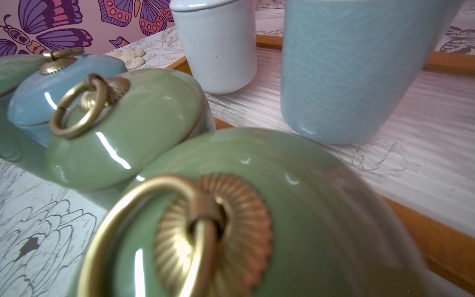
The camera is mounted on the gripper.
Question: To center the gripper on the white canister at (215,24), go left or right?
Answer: Left!

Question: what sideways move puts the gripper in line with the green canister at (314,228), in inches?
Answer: Probably 1 in to the right.

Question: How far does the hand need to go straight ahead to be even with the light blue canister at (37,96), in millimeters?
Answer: It's 34 mm.

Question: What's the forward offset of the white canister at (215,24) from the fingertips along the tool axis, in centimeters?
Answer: About 10 cm.

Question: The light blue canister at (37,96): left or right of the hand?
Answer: Should be left.

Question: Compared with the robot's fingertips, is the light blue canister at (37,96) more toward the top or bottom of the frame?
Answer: The light blue canister at (37,96) is nearer the top of the frame than the robot's fingertips.

